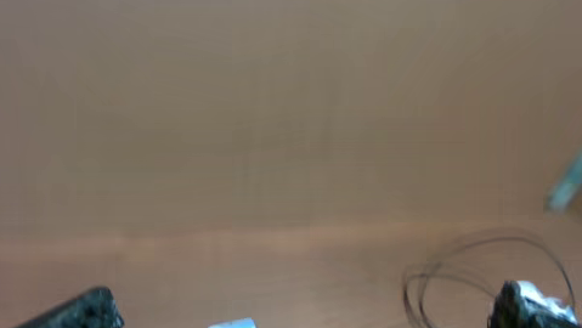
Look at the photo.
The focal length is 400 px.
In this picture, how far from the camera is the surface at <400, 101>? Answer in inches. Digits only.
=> 29.2
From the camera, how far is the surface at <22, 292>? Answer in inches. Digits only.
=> 24.4
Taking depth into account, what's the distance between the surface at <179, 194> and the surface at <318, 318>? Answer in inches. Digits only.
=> 13.2
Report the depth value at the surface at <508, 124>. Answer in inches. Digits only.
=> 33.0
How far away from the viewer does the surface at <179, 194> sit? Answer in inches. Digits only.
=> 29.1
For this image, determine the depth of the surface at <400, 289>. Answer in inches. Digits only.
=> 28.6
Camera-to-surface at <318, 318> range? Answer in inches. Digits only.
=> 25.7
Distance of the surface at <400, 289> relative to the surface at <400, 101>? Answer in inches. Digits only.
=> 14.0
